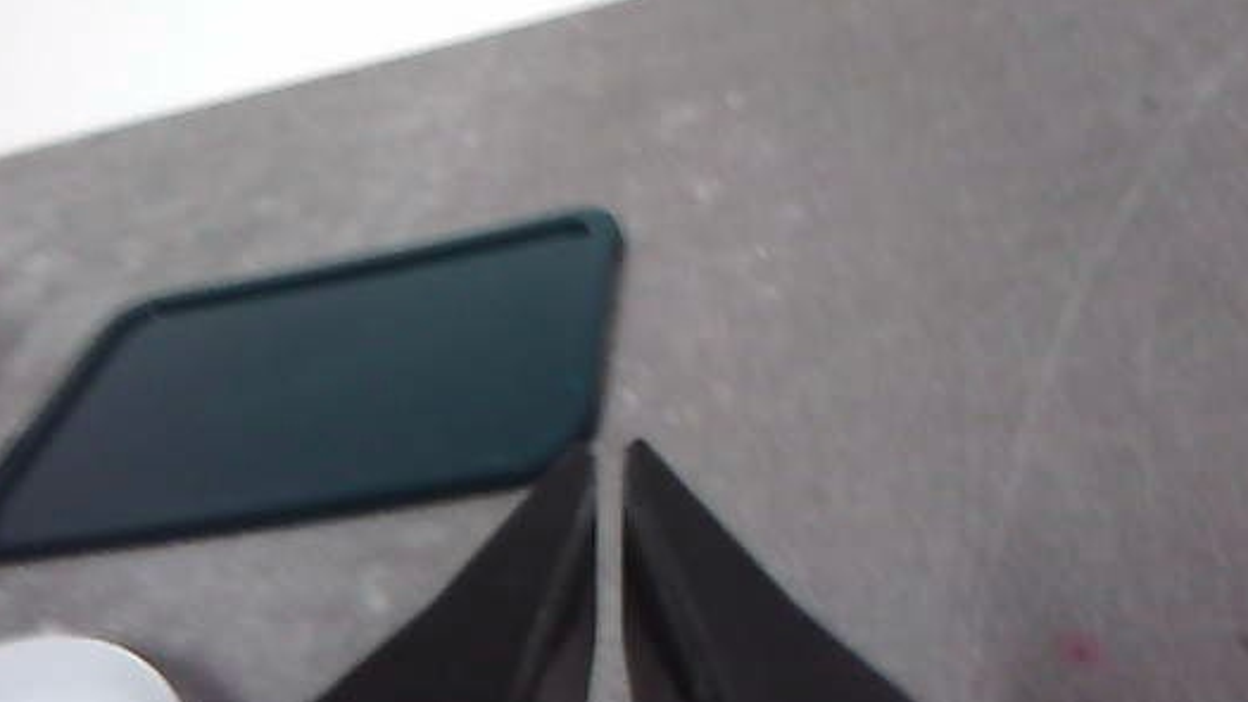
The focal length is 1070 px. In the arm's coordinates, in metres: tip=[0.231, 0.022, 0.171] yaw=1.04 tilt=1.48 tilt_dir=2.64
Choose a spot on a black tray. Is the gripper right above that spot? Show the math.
Black tray: pixel (312, 410)
Spot straight below the gripper: below the image
Gap right in the image ≈ -0.170 m
Gap up in the image ≈ 0.252 m
Image right, in the arm's axes = (cos(yaw), sin(yaw)) = (cos(1.04), sin(1.04)) = (0.506, 0.862)
Image up, in the arm's axes = (-sin(yaw), cos(yaw)) = (-0.862, 0.506)
Move = gap right × image right + gap up × image up = -0.170 × (0.506, 0.862) + 0.252 × (-0.862, 0.506) = (-0.303, -0.019) m
New position = tip + move = (0.231, 0.022) + (-0.303, -0.019) = (-0.072, 0.003) m
Distance to move = √((-0.303)² + (-0.019)²) = 0.304 m
Lined up (within 0.02 m)? 0.304 ≥ 0.02, so no
